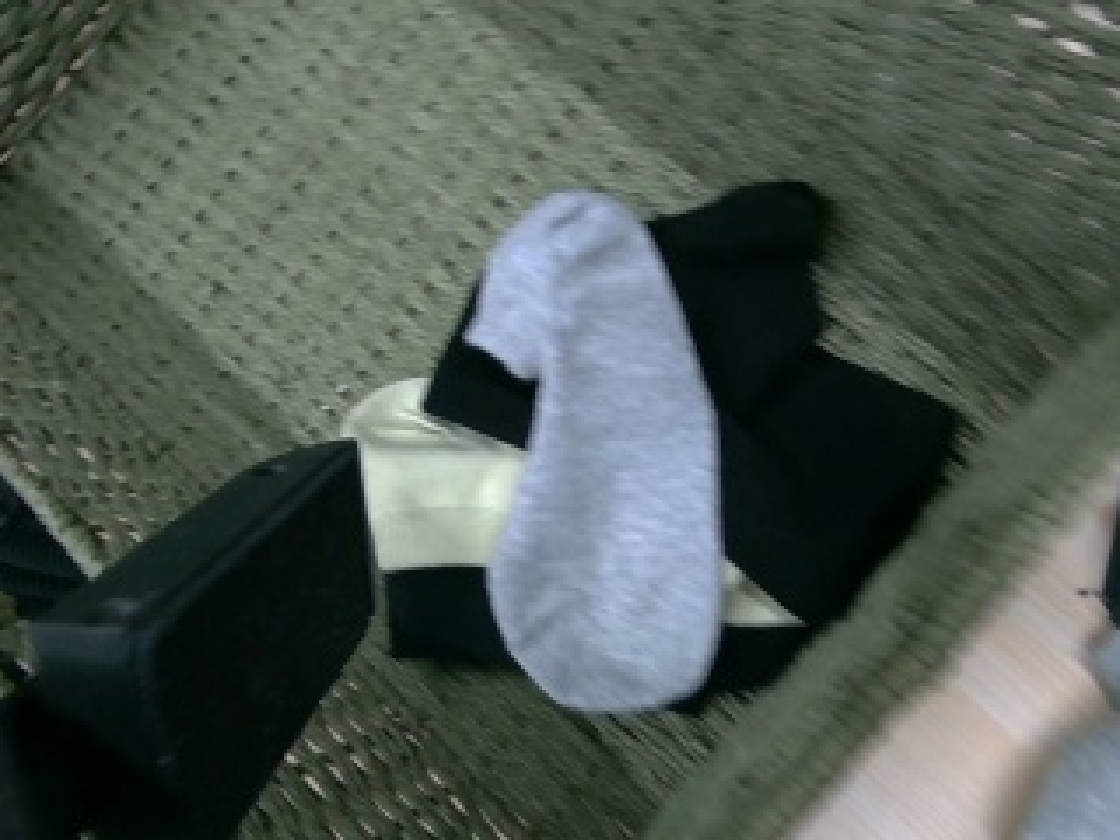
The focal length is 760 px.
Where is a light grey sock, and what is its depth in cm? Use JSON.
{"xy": [603, 575], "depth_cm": 22.5}
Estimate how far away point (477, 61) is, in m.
0.281
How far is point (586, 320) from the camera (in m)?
0.215
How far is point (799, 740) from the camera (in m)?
0.136
